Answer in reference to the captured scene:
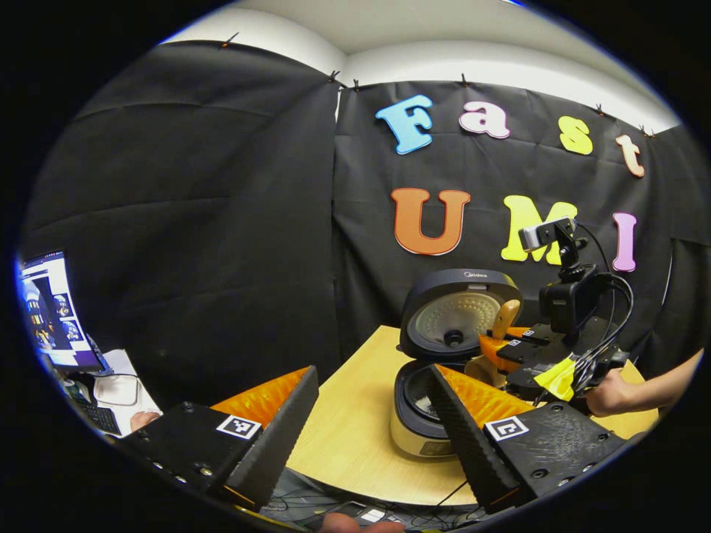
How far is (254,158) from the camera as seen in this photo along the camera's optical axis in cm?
69.9

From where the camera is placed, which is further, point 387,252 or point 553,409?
point 387,252

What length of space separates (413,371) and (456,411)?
1.191 ft

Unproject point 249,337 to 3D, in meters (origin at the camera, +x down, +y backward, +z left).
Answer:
(0.296, -0.782, 0.402)

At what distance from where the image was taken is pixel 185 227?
57.5 cm

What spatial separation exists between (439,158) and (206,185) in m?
0.863

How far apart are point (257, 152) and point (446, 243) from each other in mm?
808

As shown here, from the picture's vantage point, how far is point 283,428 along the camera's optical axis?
0.078 metres

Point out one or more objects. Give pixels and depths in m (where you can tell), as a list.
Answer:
- rice cooker (412, 420): 0.293 m
- wooden spoon (504, 320)
- table (354, 437): 0.350 m

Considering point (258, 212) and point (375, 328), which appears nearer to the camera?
point (258, 212)

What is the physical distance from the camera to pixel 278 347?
2.882 ft

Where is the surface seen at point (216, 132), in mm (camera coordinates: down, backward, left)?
(-492, -557, 474)

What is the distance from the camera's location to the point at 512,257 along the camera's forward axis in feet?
2.488

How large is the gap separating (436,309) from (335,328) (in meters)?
0.787

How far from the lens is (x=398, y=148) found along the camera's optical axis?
88.1 cm

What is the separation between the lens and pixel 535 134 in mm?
618

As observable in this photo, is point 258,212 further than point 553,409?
Yes

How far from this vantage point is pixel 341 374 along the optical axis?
581 millimetres
